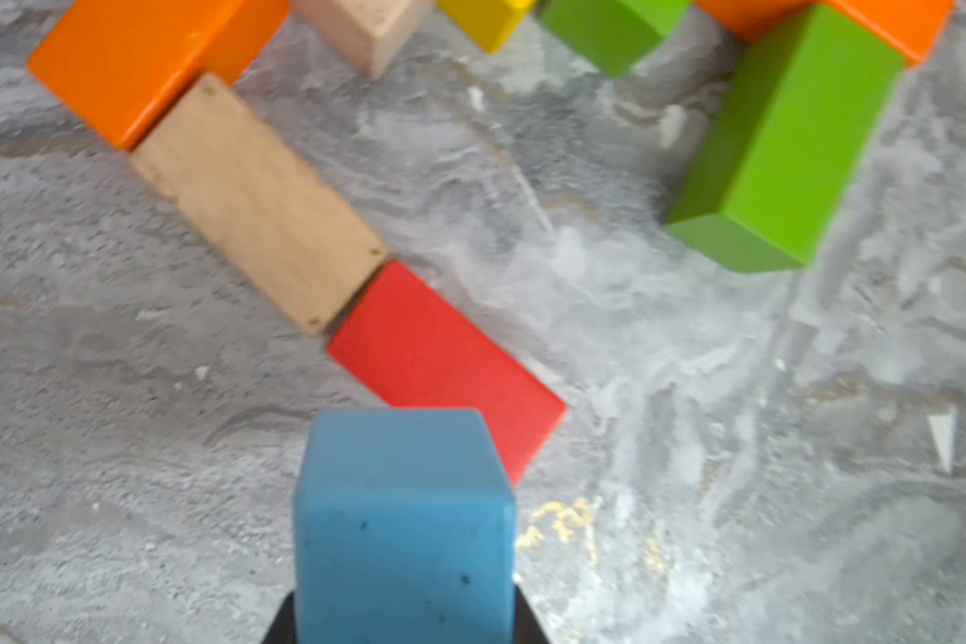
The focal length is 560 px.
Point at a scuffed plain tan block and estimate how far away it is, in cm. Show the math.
Location: (214, 162)
Edge pixels: (167, 115), (353, 296)
Span in pixels = √((353 - 167)² + (296 - 115)²) = 260 px
Physical span ≈ 5.9 cm
Distance = focal length · physical span / span in pixels = 560 · 5.9 / 260 = 12.7 cm
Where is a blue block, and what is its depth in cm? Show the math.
Location: (402, 490)
Edge pixels: (295, 594), (513, 594)
Span in pixels = 513 - 295 = 218 px
Physical span ≈ 2.8 cm
Distance = focal length · physical span / span in pixels = 560 · 2.8 / 218 = 7.2 cm
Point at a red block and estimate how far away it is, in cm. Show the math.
Location: (408, 345)
Edge pixels: (357, 303), (536, 451)
Span in pixels = √((536 - 357)² + (451 - 303)²) = 232 px
Physical span ≈ 5.6 cm
Distance = focal length · physical span / span in pixels = 560 · 5.6 / 232 = 13.5 cm
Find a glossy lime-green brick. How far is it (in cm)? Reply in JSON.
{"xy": [812, 82], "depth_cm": 14.5}
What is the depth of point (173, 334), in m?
0.158
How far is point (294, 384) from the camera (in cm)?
16.1
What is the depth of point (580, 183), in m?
0.169
